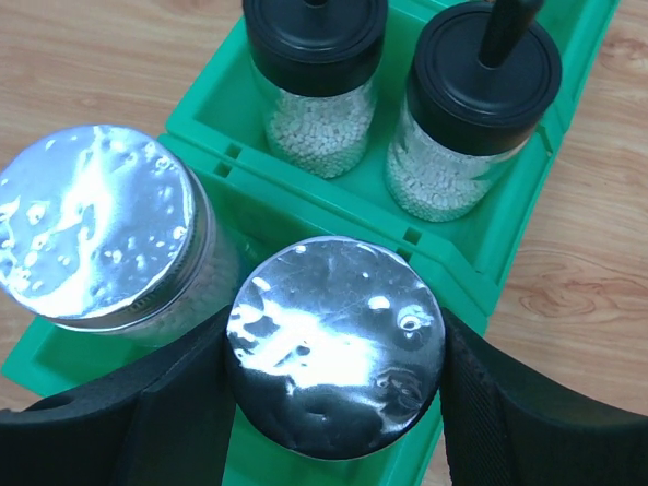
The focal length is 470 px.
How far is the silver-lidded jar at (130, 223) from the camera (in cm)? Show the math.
Real span ≈ 5.5 cm
Opposite edges: (15, 300), (197, 179)
Span in the image = sqrt((197 - 15)^2 + (300 - 179)^2) = 219 px
Depth = focal length * real span / span in the image = 470 * 5.5 / 219 = 11.8 cm
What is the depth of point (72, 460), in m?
0.06
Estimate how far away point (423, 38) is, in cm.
19.3
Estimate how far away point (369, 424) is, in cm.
11.2
